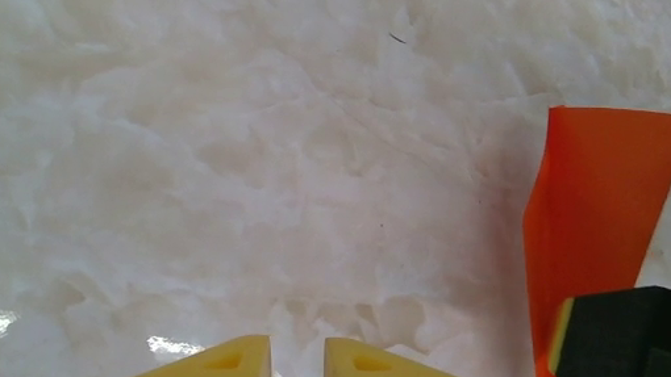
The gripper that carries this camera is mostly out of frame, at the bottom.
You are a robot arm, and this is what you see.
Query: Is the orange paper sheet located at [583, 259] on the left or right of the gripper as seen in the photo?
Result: right
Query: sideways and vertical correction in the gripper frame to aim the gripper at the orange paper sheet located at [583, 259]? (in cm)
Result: right by 12.8, down by 6.5
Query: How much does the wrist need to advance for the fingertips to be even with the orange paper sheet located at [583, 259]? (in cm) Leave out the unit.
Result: 12.3
